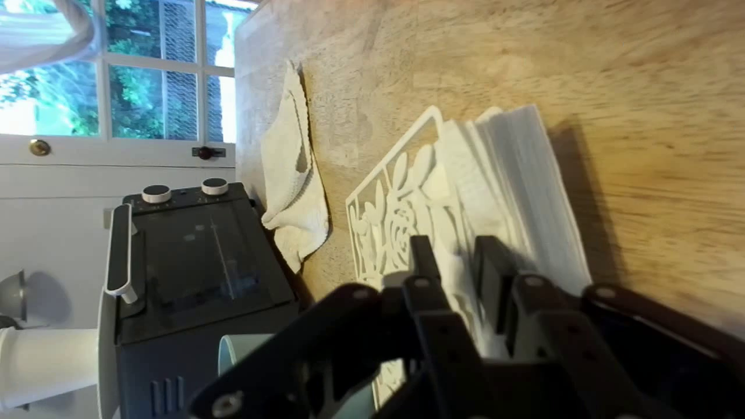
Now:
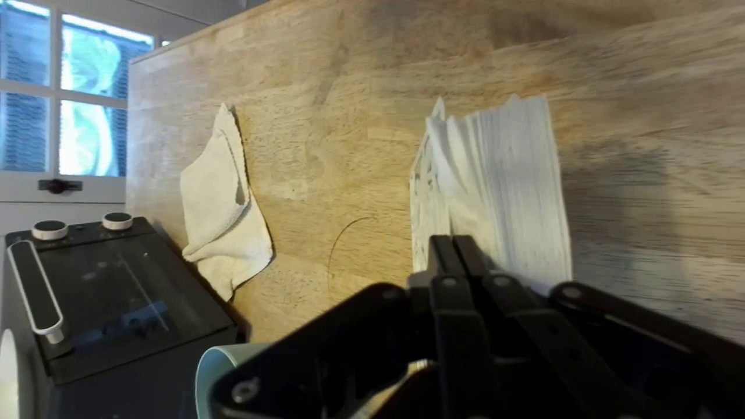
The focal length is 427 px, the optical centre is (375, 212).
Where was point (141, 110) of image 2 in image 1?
[242, 77]
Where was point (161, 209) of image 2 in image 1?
[256, 176]
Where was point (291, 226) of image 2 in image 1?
[345, 197]
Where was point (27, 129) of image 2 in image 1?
[182, 103]
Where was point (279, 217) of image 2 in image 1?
[335, 186]
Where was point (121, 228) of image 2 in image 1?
[216, 194]
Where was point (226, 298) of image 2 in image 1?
[295, 270]
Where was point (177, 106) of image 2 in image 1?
[264, 70]
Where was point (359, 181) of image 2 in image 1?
[405, 144]
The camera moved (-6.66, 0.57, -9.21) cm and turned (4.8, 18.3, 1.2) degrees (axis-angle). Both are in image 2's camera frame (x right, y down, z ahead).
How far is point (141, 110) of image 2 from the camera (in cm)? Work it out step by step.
Match in image 1: (242, 77)
Lens distortion: small
Without the rotation = (242, 77) rotated by (-4.8, -18.3, -1.2) degrees = (72, 101)
Disparity in x = 72 - 141 = -69 px
Pixels from centre = 72 - 375 = -303 px
Depth = (focal length * move right - pixels from centre * move ahead) / disparity = (427 * (-6.66) - (-303) * (-9.21)) / (-69) = (-2843.82 - 2790.63) / (-69) = -5634.45 / (-69) = 81.7 cm
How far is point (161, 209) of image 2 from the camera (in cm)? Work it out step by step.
Match in image 1: (256, 176)
Lens distortion: small
Without the rotation = (256, 176) rotated by (-4.8, -18.3, -1.2) degrees = (89, 214)
Disparity in x = 89 - 161 = -72 px
Pixels from centre = 89 - 375 = -286 px
Depth = (focal length * move right - pixels from centre * move ahead) / disparity = (427 * (-6.66) - (-286) * (-9.21)) / (-72) = (-2843.82 - 2634.06) / (-72) = -5477.88 / (-72) = 76.1 cm
